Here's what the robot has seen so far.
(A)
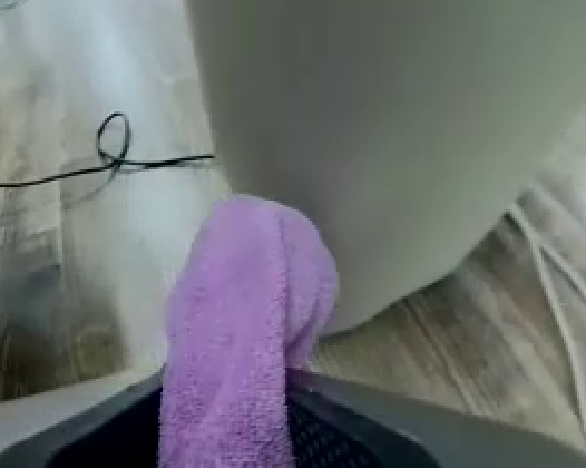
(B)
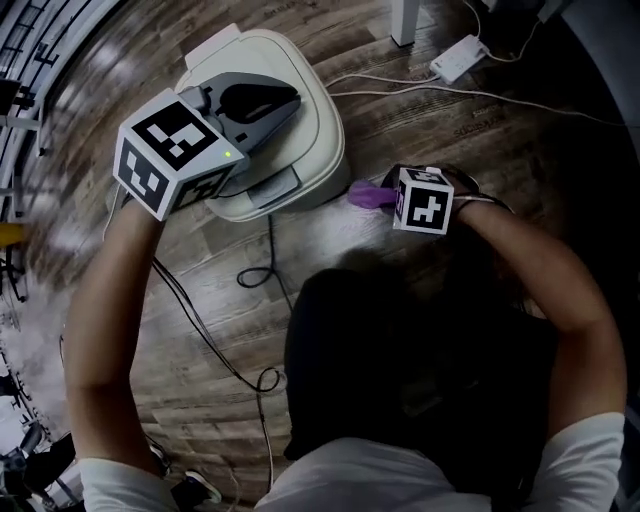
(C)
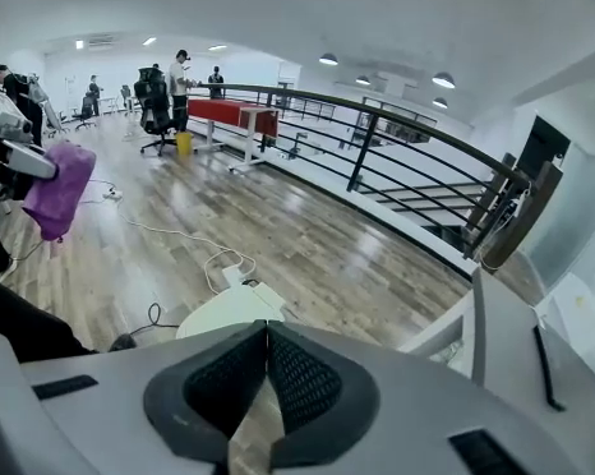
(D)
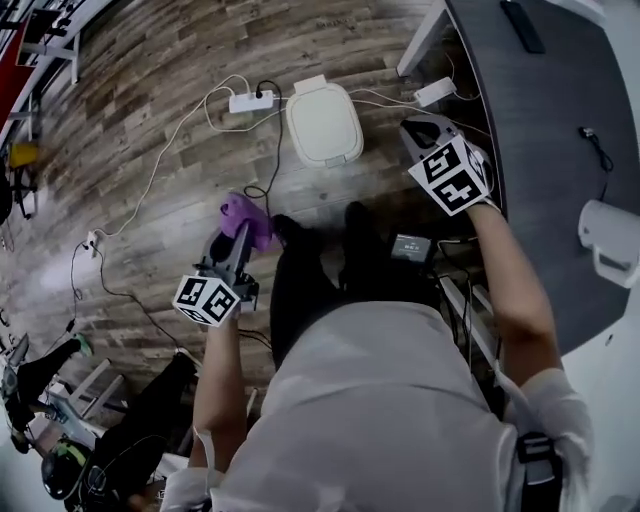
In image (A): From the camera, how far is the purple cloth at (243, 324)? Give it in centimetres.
9.7
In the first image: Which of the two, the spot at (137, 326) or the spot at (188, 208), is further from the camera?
spot at (188, 208)
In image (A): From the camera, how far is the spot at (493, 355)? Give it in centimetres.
29.8
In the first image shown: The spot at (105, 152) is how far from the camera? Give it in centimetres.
41.7
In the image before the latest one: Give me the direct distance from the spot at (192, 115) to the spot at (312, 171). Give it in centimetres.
180.3
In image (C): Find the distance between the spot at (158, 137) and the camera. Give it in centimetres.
245.8
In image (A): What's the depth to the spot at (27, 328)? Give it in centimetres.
26.7
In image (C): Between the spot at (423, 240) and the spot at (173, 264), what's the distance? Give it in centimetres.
214.6
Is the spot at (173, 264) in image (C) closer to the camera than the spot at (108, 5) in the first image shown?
Nope.
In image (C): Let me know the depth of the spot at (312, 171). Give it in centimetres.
245.0
